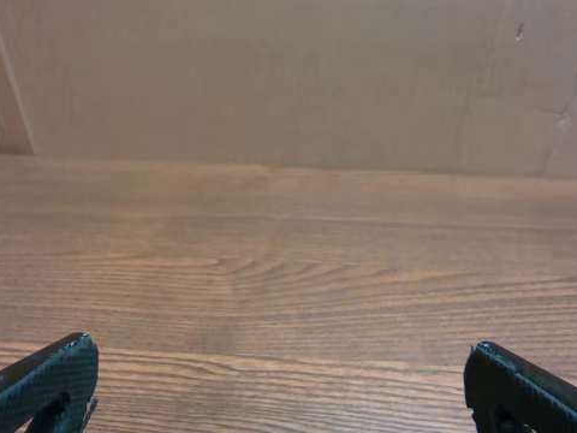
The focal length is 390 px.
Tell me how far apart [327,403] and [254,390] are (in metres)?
0.051

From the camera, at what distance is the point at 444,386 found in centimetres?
27.9

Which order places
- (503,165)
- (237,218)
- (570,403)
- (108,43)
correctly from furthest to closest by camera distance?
(503,165) → (108,43) → (237,218) → (570,403)

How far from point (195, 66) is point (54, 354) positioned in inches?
21.08

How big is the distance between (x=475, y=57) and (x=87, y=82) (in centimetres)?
55.2

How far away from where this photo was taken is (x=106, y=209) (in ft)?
1.589

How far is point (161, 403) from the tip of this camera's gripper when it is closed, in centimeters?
20.7

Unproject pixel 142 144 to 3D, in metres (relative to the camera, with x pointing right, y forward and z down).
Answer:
(-0.230, 0.613, -0.113)

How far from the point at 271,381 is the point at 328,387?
0.041 metres

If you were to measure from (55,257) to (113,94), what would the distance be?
0.936ft

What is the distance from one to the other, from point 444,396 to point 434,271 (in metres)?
0.147

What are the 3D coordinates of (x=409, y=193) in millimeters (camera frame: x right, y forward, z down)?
(169, 546, -33)

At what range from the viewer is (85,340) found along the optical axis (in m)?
0.091

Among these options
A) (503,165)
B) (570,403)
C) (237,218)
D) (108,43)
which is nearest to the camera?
(570,403)

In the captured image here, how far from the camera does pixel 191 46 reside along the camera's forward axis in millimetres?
536

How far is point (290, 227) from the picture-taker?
460 mm

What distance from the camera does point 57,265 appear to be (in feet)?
1.267

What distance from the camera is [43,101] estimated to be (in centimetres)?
58.6

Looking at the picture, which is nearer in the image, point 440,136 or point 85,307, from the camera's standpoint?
point 85,307

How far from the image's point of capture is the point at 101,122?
0.597 m

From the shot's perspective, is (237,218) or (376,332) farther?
(237,218)

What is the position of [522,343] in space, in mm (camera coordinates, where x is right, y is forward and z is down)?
(191, 317, 104)

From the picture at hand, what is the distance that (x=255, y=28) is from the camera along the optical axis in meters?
0.522

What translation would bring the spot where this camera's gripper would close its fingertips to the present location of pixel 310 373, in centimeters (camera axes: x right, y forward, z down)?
(1.8, 19.1, 8.1)

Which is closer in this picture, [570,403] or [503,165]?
[570,403]

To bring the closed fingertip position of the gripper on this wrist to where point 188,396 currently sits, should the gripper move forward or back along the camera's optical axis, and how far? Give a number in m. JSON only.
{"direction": "forward", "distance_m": 0.172}

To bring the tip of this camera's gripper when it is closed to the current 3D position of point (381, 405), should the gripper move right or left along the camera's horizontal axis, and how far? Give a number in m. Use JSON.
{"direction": "right", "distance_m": 0.065}
